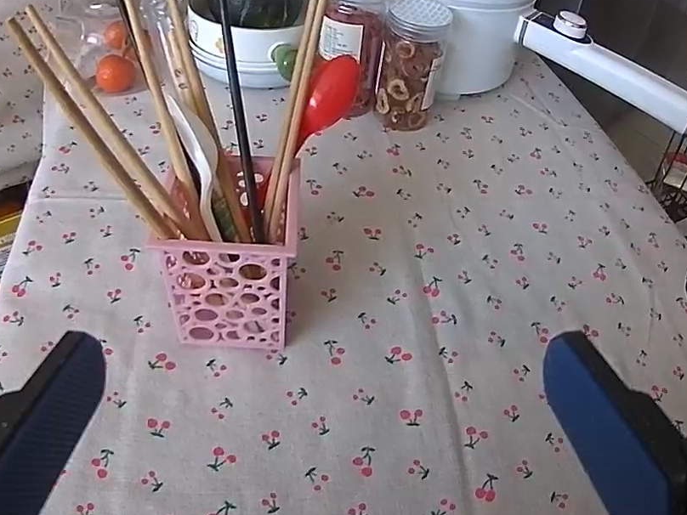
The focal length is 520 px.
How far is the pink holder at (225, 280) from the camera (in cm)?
26.9
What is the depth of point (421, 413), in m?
0.291
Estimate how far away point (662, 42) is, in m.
1.045
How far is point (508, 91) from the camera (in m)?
0.573
